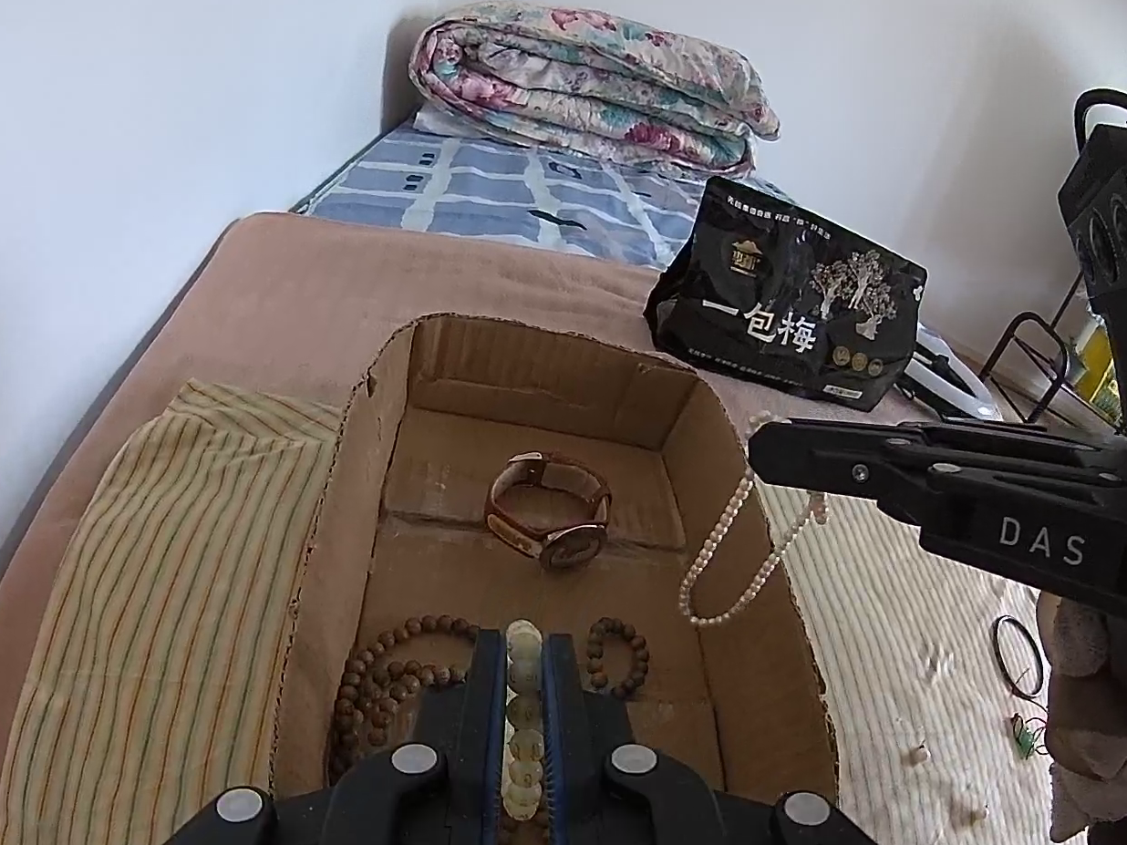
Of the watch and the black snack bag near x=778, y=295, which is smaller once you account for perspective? The watch.
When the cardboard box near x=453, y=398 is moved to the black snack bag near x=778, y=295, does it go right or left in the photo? Right.
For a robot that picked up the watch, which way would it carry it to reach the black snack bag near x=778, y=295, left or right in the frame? Right.
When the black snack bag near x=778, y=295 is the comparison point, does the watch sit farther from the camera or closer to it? Closer.
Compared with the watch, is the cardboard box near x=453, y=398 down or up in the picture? Up.
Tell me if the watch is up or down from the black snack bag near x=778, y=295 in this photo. Down.
